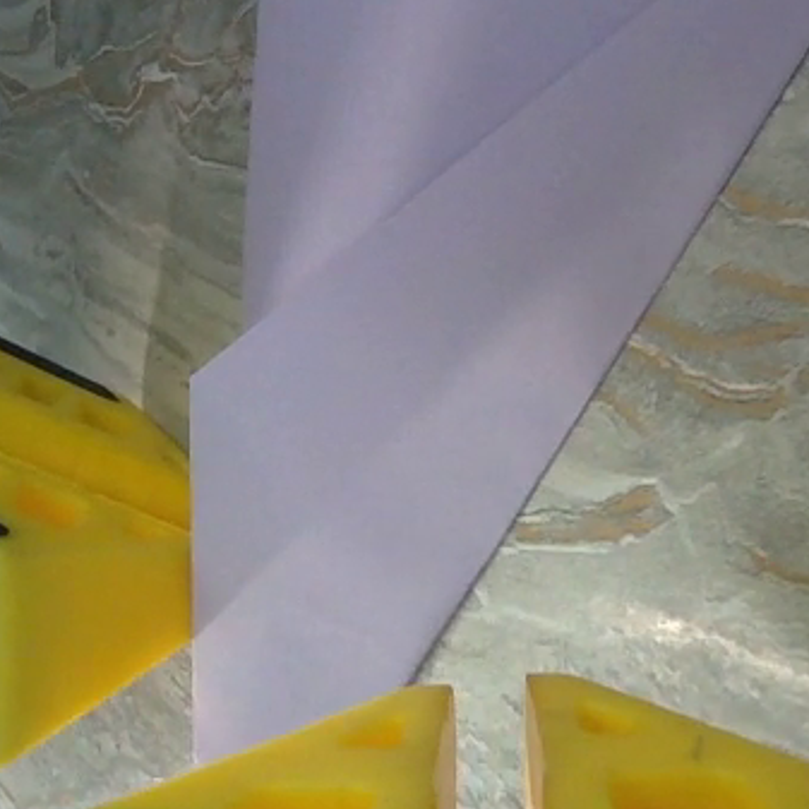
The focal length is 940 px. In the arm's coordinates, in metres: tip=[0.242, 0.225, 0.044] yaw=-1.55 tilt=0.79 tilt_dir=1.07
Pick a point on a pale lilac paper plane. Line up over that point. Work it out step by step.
Pale lilac paper plane: pixel (507, 116)
Where the gripper would land: (651, 639)
Gap right in the picture ≈ -0.020 m
Gap up in the picture ≈ 0.065 m
Picture right, in the arm's axes = (cos(yaw), sin(yaw)) = (cos(-1.55), sin(-1.55)) = (0.021, -1.000)
Picture up, in the arm's axes = (-sin(yaw), cos(yaw)) = (1.000, 0.021)
Move = gap right · picture right + gap up · picture up = -0.020 · (0.021, -1.000) + 0.065 · (1.000, 0.021) = (0.065, 0.021) m
Goal = tip + move = (0.242, 0.225) + (0.065, 0.021) = (0.307, 0.246) m
Length of the move = √(0.065² + 0.021²) = 0.068 m
Lined up before the move (within 0.02 m)? 0.068 ≥ 0.02, so no
